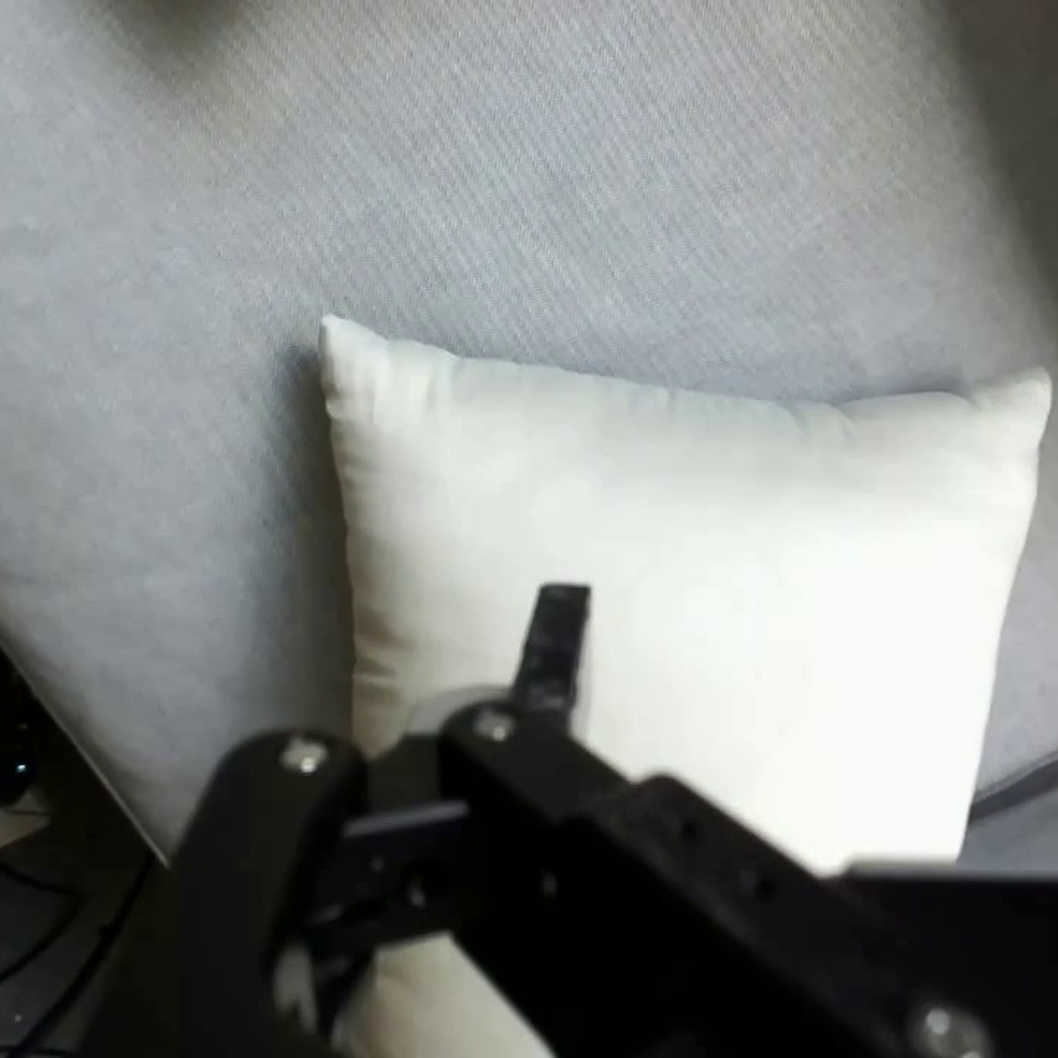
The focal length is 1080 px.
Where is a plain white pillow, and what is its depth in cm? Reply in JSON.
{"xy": [692, 544], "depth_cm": 38.0}
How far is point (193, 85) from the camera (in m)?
0.423
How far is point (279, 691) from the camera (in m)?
0.507
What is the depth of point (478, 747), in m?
0.112
